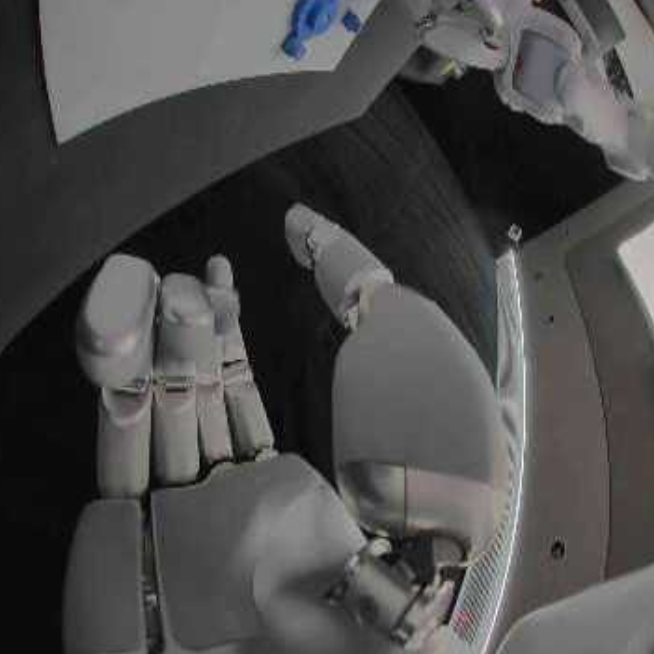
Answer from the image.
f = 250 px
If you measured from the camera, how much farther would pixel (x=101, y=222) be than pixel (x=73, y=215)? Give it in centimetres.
4.2 centimeters
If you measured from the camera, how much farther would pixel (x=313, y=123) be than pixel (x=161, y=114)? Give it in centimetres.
32.5 centimeters
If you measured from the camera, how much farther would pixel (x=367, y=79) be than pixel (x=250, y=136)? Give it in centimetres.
17.0 centimeters
